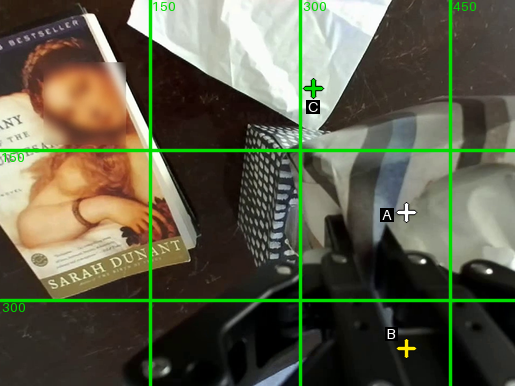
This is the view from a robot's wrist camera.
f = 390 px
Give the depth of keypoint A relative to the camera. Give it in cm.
16

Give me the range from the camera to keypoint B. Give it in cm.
9

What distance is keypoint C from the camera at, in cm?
40

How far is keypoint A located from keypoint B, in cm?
8

